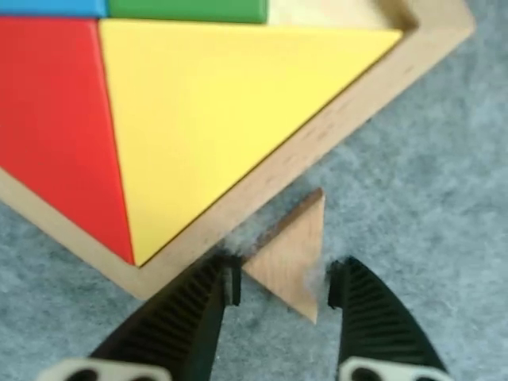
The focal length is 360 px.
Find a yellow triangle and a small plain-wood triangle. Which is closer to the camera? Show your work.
Yellow triangle: pixel (231, 104), depth: about 8.9 cm
Small plain-wood triangle: pixel (290, 254), depth: about 11.3 cm
Compare the depths: 8.9 < 11.3
Closer to the camera: yellow triangle
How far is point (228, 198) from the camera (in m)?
0.100
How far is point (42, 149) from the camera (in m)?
0.095
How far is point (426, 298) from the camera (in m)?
0.125
